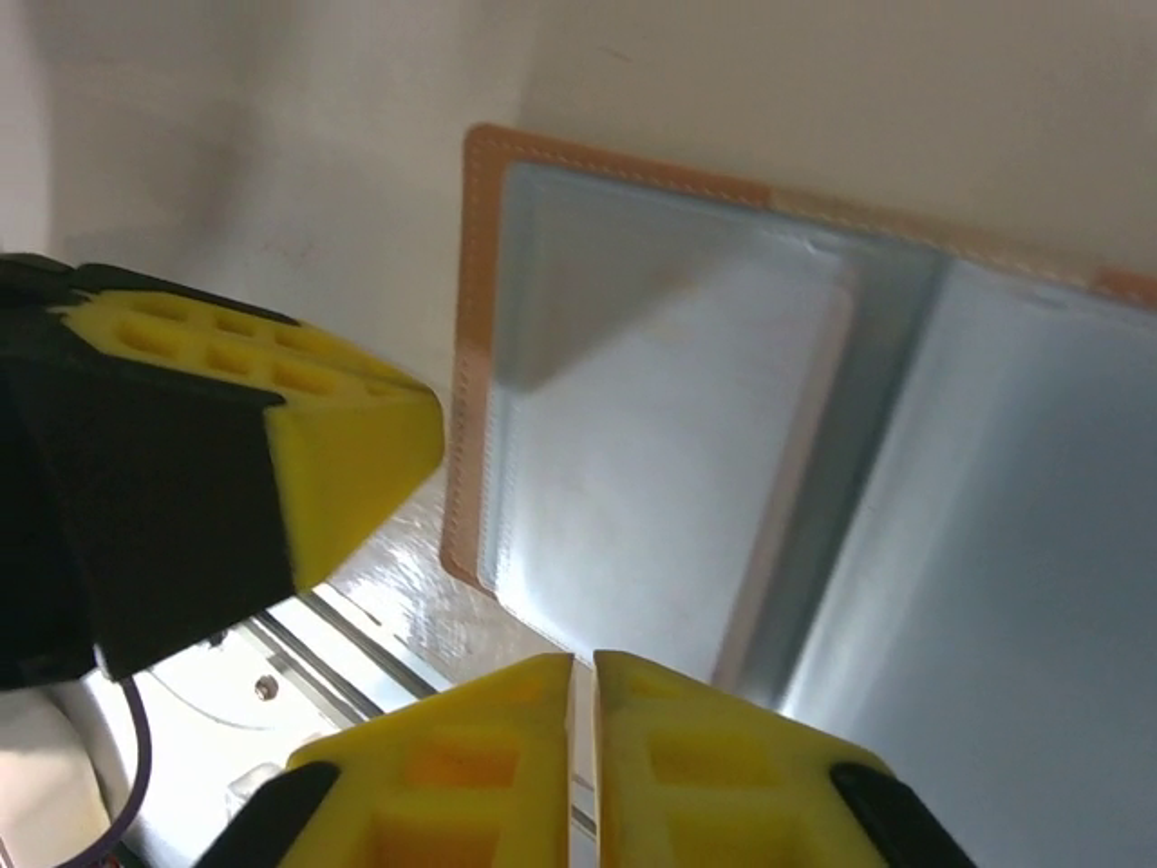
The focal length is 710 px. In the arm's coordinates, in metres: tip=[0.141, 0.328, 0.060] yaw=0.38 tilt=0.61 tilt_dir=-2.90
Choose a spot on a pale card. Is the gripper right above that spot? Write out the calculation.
Pale card: at (705, 454)
Spot straight below the gripper: (708, 561)
Offset right in the picture ~ -0.002 m
Offset up in the picture ~ 0.019 m
Picture right, in the arm's axes = (cos(yaw), sin(yaw)) = (cos(0.38), sin(0.38)) = (0.929, 0.371)
Picture up, in the arm's axes = (-sin(yaw), cos(yaw)) = (-0.371, 0.929)
Move = offset right * picture right + offset up * picture up = -0.002 * (0.929, 0.371) + 0.019 * (-0.371, 0.929) = (-0.009, 0.017) m
New position = tip + move = (0.141, 0.328) + (-0.009, 0.017) = (0.132, 0.345) m
Length of the move = sqrt((-0.009)**2 + 0.017**2) = 0.019 m
Lined up (within 0.02 m)? 0.019 < 0.02, so yes
